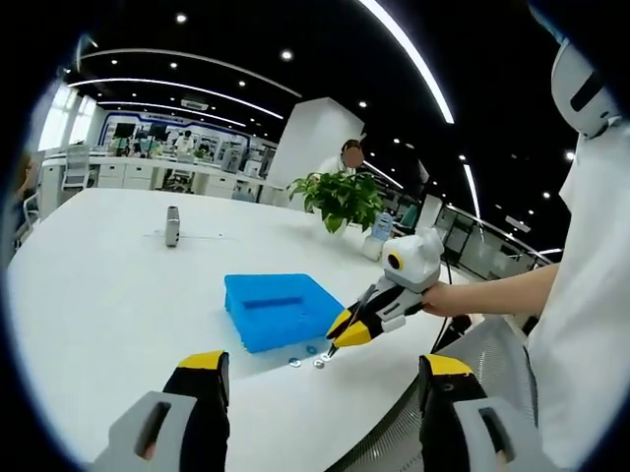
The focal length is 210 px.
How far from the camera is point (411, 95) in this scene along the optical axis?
1.91 metres

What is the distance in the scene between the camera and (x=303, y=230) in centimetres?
92.0

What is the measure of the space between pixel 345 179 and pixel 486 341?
0.74 meters

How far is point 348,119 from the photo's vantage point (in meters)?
2.78

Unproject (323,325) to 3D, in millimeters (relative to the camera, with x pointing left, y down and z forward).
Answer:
(4, 109, 307)

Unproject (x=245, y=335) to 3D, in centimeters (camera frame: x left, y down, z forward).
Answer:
(10.1, 10.1, 23.2)

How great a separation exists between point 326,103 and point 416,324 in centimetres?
315.3

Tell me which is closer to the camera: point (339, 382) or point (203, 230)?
point (339, 382)

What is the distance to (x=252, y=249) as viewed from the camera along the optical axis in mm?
543

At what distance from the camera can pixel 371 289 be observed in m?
0.30

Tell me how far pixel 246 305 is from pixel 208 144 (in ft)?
17.73

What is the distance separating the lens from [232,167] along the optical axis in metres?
2.76

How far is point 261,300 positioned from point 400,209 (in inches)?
190.95

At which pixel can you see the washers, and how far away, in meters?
(293, 364), 0.247 meters

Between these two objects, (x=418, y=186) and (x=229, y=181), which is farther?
(x=229, y=181)

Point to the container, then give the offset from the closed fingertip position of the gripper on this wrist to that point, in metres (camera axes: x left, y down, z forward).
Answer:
[270,330], offset (0.071, 0.034, 0.118)

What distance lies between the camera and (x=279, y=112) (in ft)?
12.18

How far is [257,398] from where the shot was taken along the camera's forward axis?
17.8 centimetres

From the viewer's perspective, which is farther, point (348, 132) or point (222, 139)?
point (222, 139)
